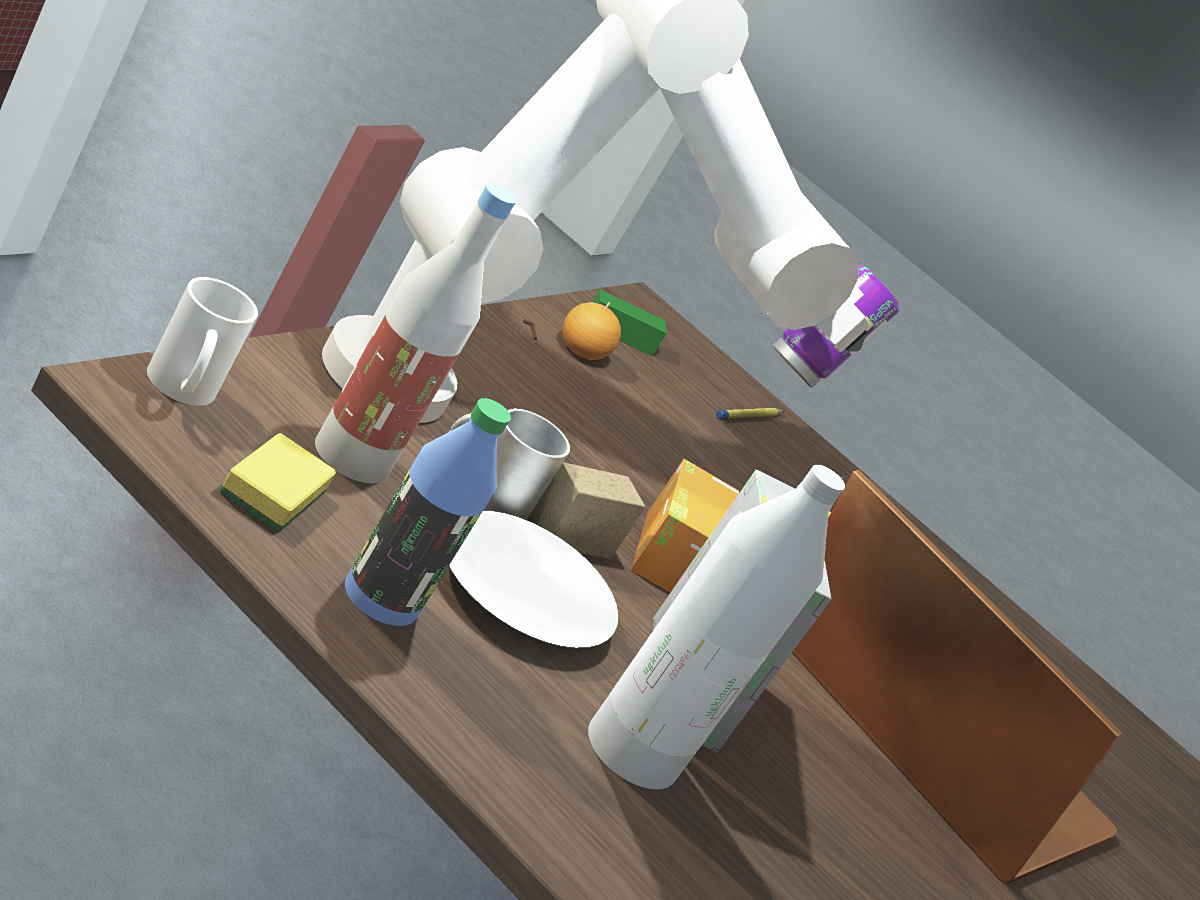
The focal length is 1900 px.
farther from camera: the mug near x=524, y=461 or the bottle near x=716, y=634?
The mug
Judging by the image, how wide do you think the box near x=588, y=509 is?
0.09 m
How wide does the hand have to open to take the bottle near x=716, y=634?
0.09 m
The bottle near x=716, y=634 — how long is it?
0.32 m
